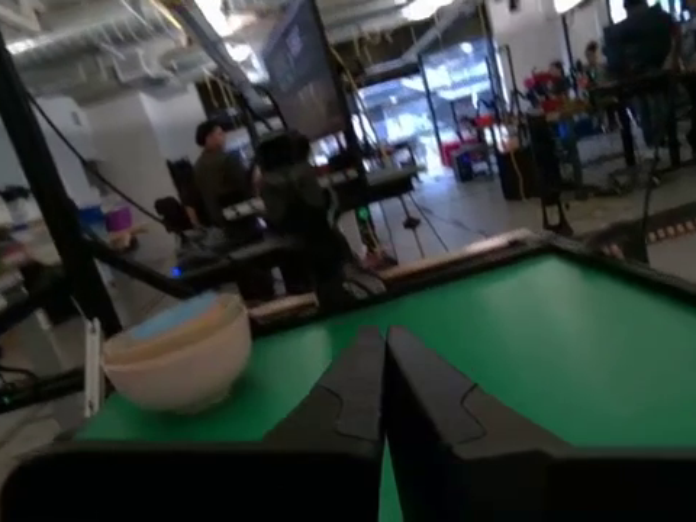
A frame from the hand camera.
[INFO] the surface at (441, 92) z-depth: 4.814 m
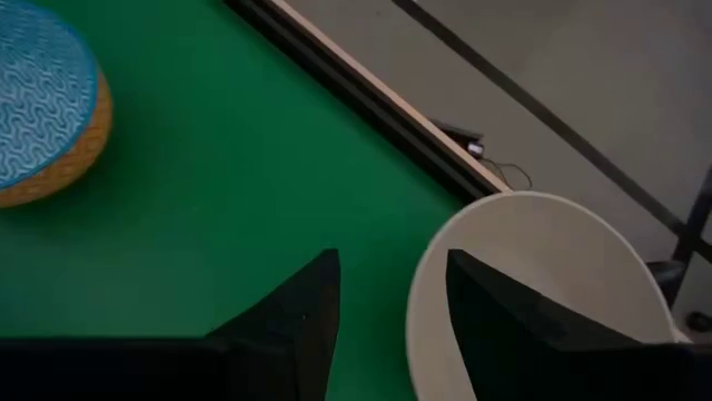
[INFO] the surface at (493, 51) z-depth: 1.488 m
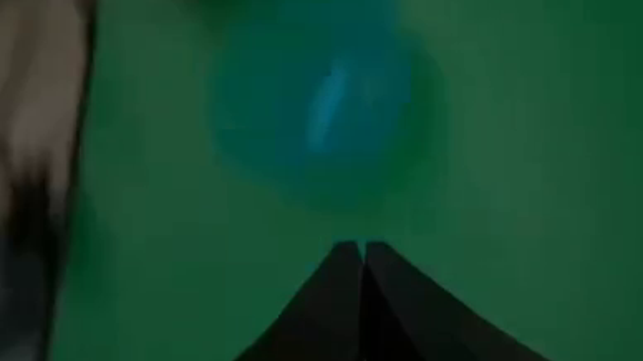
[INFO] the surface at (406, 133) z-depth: 0.280 m
